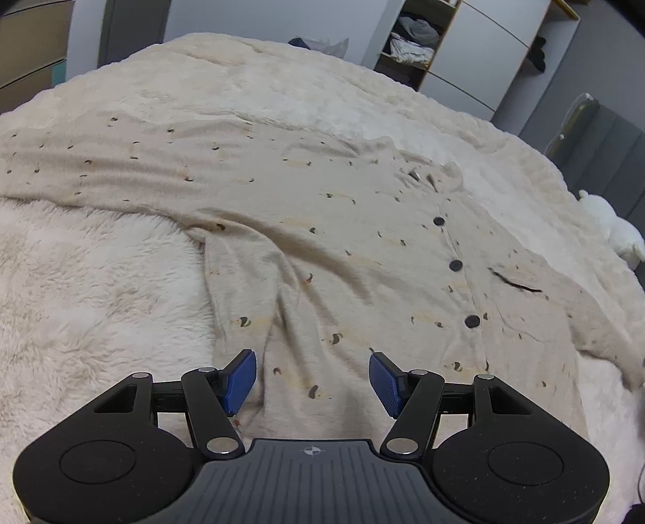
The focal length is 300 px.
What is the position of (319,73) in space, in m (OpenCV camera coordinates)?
(0.024, -0.677, 0.782)

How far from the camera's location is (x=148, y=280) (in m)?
0.202

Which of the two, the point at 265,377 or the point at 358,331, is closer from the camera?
the point at 265,377

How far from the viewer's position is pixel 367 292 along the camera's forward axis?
0.251 meters

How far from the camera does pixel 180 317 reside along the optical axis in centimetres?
19.5

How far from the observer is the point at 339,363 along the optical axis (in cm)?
21.2

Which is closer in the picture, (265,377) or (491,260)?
(265,377)

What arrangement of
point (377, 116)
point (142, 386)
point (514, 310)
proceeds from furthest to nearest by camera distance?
1. point (377, 116)
2. point (514, 310)
3. point (142, 386)

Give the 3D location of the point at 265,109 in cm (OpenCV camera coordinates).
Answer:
(-8.1, -30.8, 45.7)

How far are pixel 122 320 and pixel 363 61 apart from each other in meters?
2.163

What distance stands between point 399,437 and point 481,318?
269 mm

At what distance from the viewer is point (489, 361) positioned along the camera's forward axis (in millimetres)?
255

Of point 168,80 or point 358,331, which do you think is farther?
point 168,80

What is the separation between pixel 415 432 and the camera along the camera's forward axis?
6.5cm

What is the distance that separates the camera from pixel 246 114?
42.0 centimetres

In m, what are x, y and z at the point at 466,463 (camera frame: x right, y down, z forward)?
(0.033, 0.038, 0.050)

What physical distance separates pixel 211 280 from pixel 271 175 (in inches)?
6.74

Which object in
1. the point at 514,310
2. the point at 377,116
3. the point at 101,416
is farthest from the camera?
the point at 377,116

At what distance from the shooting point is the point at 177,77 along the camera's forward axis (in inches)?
18.78

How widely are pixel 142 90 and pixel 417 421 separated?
60.4 cm

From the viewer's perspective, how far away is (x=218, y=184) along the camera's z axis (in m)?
0.298

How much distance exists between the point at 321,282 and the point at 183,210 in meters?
0.142

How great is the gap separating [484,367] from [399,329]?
0.337ft
